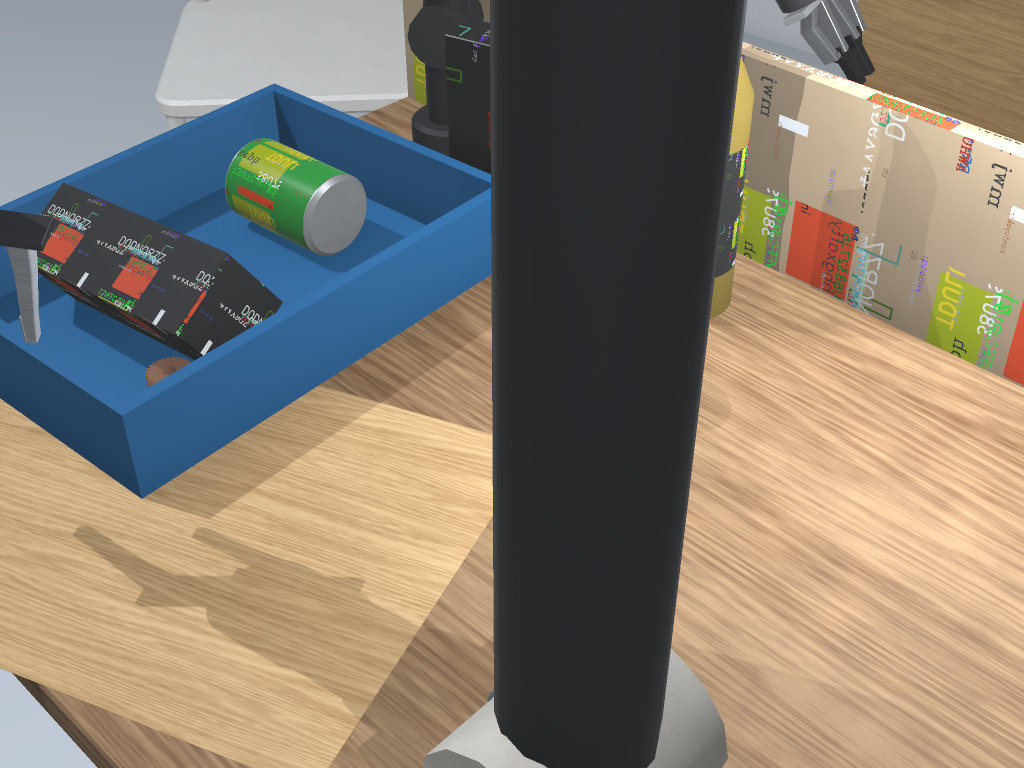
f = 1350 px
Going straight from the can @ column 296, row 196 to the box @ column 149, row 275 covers 186 millimetres.
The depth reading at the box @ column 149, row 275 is 990 millimetres.
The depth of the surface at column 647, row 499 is 433 millimetres.
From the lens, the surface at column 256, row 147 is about 1180 millimetres away.
